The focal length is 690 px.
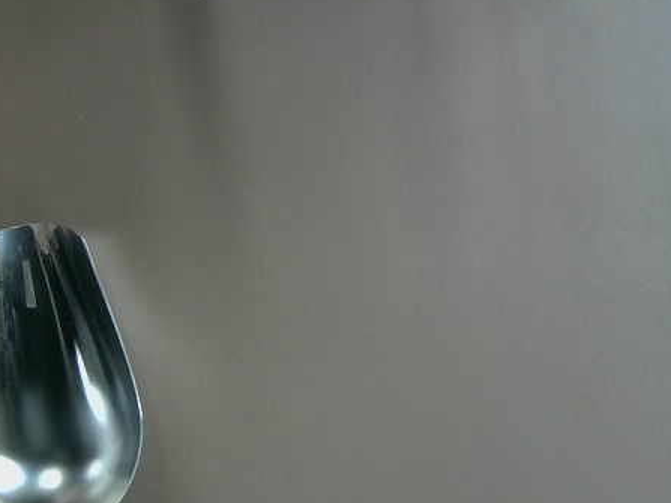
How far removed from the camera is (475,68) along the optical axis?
1.164ft

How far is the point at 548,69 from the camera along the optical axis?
35.8 cm

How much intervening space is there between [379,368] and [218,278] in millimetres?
93

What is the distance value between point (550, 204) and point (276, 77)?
0.154 meters

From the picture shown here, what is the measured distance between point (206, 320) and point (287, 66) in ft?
0.437

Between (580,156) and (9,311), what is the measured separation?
0.290m

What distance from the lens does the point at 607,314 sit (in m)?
0.363

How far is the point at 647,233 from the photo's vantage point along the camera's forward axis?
0.364 meters

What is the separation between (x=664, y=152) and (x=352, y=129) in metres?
0.164

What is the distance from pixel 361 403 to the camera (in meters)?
0.353

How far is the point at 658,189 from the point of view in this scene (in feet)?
1.194

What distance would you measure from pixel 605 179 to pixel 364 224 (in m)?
0.128

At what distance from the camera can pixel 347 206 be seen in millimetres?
351

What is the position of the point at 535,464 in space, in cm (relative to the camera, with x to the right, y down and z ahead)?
(10.4, 11.1, 36.1)

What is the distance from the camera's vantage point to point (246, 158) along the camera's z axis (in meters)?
0.346

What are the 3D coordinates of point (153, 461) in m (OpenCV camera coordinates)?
(-0.091, 0.105, 0.345)

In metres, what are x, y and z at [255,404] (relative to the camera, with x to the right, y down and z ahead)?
(-0.040, 0.077, 0.348)

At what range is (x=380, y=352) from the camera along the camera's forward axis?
35.3 centimetres
